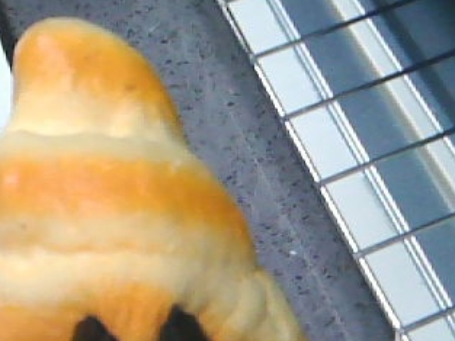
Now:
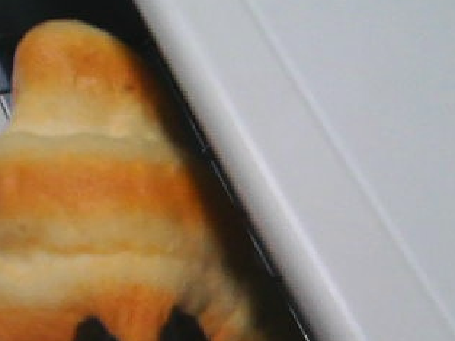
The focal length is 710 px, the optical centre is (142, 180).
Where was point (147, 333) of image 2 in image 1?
moved
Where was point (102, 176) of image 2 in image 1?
moved
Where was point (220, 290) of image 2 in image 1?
moved
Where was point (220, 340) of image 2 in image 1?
moved
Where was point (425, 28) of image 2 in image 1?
out of view
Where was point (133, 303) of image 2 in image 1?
moved
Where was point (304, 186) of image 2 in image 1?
out of view
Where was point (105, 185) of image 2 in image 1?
moved
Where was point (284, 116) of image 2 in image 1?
out of view
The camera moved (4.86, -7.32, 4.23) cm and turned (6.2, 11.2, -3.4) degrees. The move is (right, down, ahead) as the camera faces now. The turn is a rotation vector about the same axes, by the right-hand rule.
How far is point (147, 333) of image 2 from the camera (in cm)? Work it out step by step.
In image 1: it moved, so can't triangulate
Depth ≈ 10.8 cm
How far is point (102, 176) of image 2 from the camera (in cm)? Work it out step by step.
In image 1: it moved, so can't triangulate
Depth ≈ 12.0 cm
